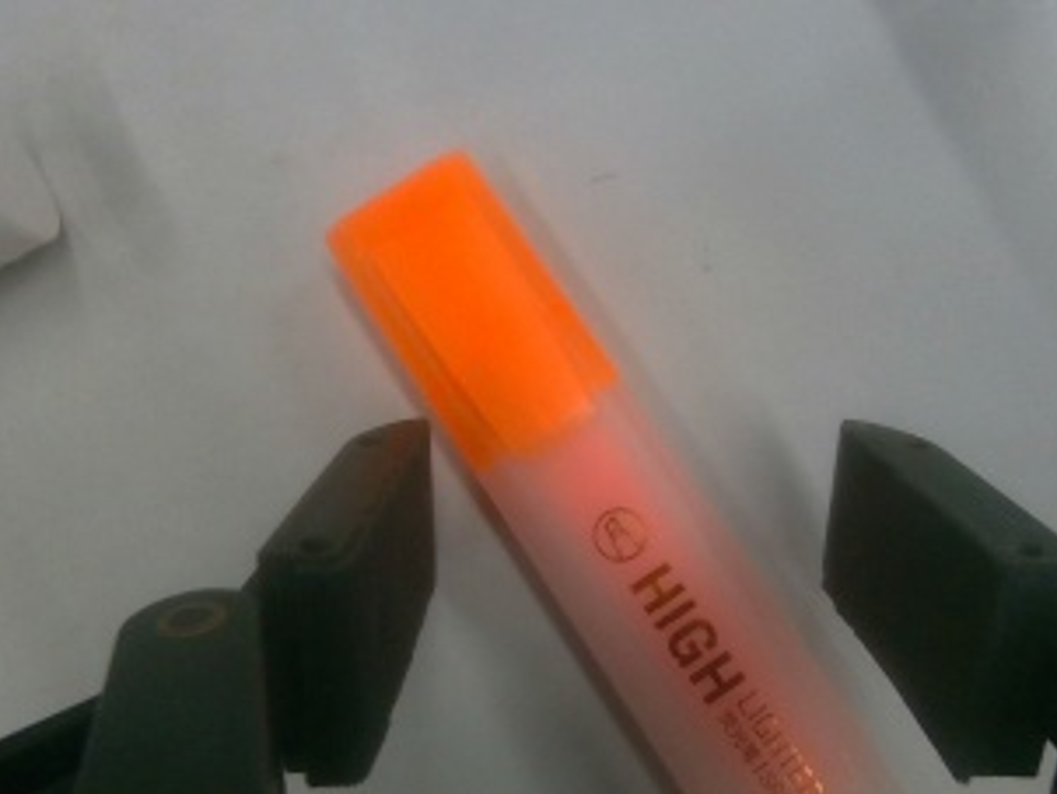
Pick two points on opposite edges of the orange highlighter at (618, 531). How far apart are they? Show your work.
True span ≈ 2.3 cm
Endpoints: (545, 580), (685, 487)
Span in the image = √((685 - 545)² + (580 - 487)²) = 168 px
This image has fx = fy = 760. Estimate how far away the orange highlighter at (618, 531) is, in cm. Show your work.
Depth = focal length · true span / span in the image = 760 · 2.3 / 168 = 10.4 cm
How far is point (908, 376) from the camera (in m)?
0.12
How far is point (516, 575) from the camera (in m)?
0.12
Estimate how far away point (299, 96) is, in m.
0.12
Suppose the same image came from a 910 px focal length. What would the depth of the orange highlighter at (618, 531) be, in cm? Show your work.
Depth = focal length · true span / span in the image = 910 · 2.3 / 168 = 12.5 cm
